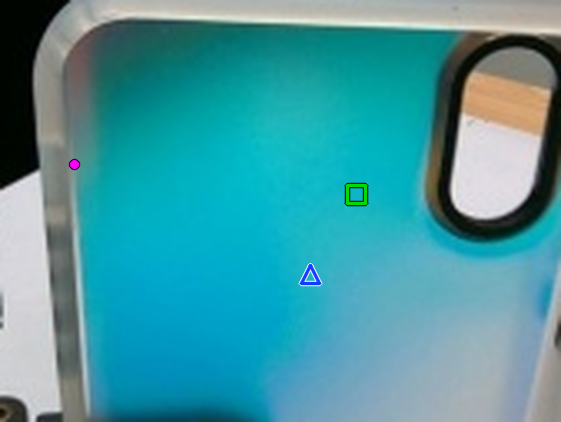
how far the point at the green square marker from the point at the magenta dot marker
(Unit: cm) 3.2 cm
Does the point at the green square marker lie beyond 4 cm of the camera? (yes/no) yes
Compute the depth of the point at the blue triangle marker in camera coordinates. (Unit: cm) 8.7 cm
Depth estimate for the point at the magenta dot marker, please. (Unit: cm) 7.8 cm
